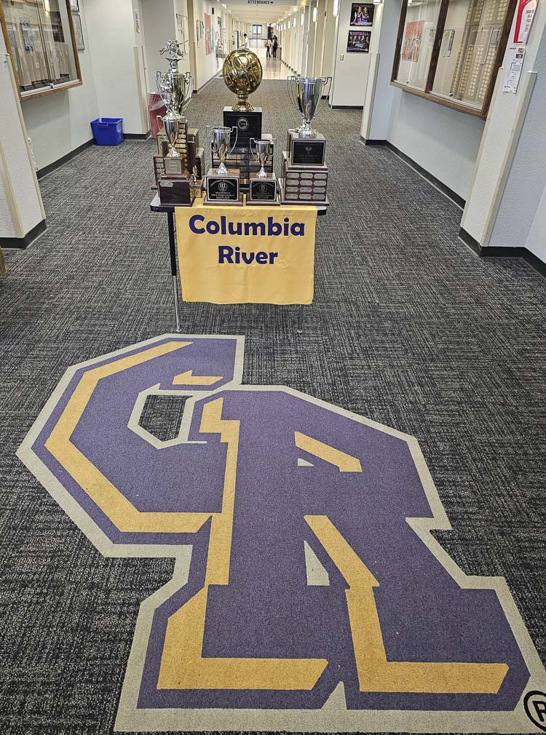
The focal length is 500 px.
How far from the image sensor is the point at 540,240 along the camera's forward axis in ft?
12.5

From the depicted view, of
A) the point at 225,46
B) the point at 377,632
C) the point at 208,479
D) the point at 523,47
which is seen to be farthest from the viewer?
the point at 225,46

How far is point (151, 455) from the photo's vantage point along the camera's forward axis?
213 centimetres

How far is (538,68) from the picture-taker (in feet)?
10.9

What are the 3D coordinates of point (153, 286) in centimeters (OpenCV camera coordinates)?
(-83, -57, 351)

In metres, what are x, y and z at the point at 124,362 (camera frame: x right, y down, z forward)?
(-0.80, -0.03, 2.72)

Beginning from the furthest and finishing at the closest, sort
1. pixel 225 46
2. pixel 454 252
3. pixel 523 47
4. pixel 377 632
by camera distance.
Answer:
pixel 225 46, pixel 454 252, pixel 523 47, pixel 377 632

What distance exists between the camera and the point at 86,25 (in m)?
6.75

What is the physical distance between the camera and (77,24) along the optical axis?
252 inches

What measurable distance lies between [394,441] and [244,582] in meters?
0.95

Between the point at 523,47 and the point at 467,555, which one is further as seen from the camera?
the point at 523,47

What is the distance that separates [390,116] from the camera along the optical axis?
7.50 metres

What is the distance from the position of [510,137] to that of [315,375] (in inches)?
94.8

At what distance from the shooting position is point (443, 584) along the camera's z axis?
5.46 feet

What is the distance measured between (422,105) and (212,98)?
7.40 metres

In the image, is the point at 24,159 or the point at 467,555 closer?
the point at 467,555

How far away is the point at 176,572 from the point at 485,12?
4886 mm

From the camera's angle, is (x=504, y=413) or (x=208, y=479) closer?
(x=208, y=479)

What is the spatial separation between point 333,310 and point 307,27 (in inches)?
758

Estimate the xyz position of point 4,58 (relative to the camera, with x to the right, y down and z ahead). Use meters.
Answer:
(-1.84, -2.11, 3.43)

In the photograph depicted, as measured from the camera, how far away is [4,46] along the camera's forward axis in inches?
135

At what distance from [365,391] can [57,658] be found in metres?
1.72

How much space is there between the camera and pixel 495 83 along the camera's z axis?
3.82 meters
